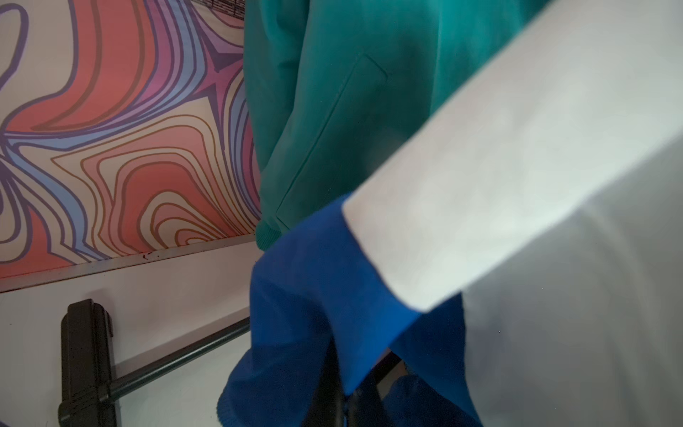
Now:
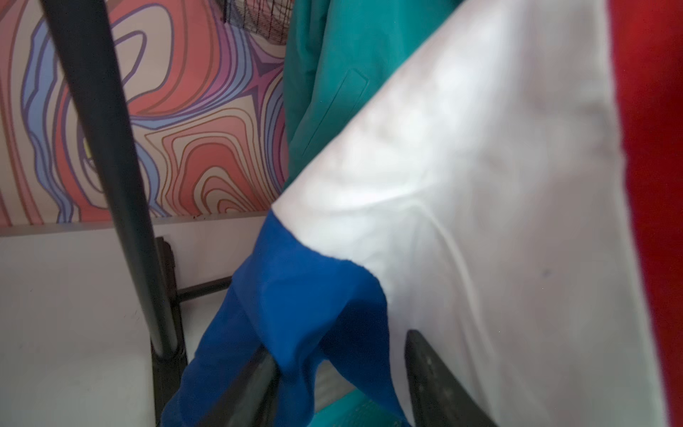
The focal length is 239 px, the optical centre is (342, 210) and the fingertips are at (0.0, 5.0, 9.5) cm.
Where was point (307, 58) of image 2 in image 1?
[281, 38]
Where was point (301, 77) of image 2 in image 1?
[272, 69]
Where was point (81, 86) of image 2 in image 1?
out of view
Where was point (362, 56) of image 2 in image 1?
[382, 29]
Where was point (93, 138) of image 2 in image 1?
out of view
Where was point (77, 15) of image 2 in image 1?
out of view
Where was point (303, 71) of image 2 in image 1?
[275, 60]
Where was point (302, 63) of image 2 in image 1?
[272, 46]
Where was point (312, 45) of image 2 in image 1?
[288, 18]
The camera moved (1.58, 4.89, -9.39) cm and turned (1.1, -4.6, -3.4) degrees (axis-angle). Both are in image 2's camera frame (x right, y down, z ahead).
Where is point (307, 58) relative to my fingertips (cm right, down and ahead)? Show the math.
Same point in image 1: (281, 38)
Lens distortion: small, but non-square pixels can throw off triangulation
Depth ≈ 24.0 cm
Right of the camera ≈ -3.6 cm
Down from the camera ≈ -14.3 cm
Offset = (right, down, depth) - fingertips = (-3.6, -14.3, 24.0) - (0.0, 5.0, 9.5) = (-3.6, -19.3, 14.5) cm
Between the fingers? no
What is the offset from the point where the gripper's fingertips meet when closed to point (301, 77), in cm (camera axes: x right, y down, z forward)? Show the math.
Same point in image 1: (272, 69)
Lens distortion: small
Corrected for the turn = (272, 69) rotated by (-1.1, 4.6, 3.4) degrees = (301, 74)
Parallax in y = 74 - 77 = -3 px, too small to triangulate
Depth ≈ 25.1 cm
Right of the camera ≈ -4.4 cm
Down from the camera ≈ -13.1 cm
Offset = (right, down, depth) - fingertips = (-4.4, -13.1, 25.1) - (0.0, 5.0, 9.5) = (-4.4, -18.1, 15.6) cm
Between the fingers? no
